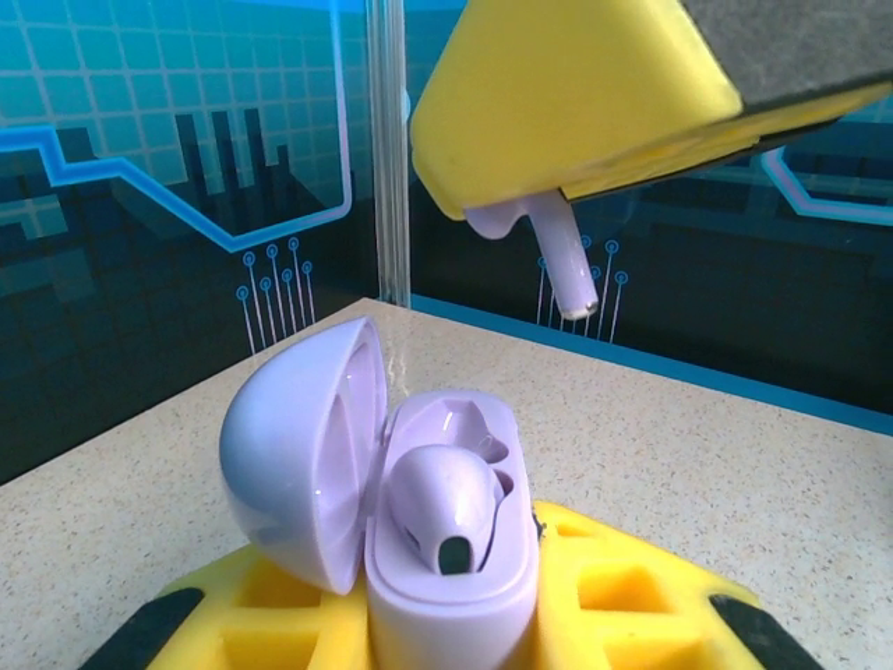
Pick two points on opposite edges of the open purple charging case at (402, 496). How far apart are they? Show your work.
Physical size ≈ 4.1 cm
Edges: (265, 363), (531, 620)
Size in pixels = √((531 - 265)² + (620 - 363)²) = 370 px
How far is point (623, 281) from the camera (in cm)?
71.5
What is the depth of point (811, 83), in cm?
5.7
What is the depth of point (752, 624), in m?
0.055
